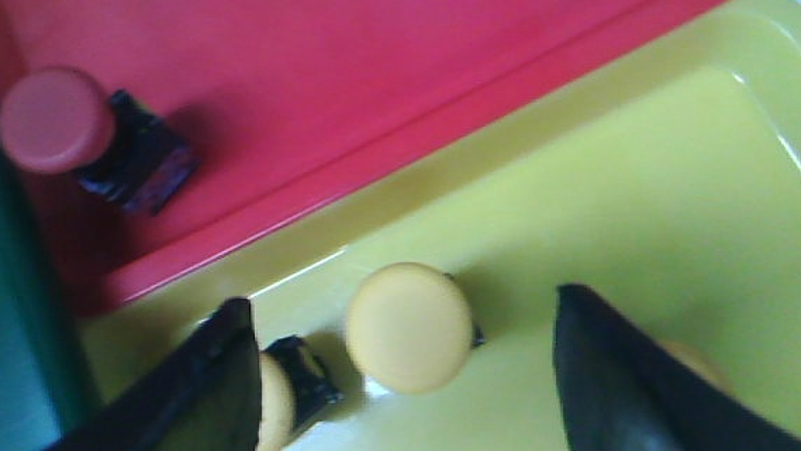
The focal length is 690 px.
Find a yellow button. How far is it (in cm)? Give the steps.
Position in the image: (408, 326)
Endpoints: (409, 264), (409, 392)
Size in the image = 392 - 264 = 128 px
Real size ~ 3.7 cm
Distance = focal length * real size / size in the image = 690 * 3.7 / 128 = 19.9 cm
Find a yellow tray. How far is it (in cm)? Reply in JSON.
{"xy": [677, 182], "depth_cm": 28.1}
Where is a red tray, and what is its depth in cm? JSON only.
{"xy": [330, 3], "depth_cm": 31.9}
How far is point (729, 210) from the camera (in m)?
0.275
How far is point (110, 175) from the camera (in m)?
0.263
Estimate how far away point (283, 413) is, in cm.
20.5
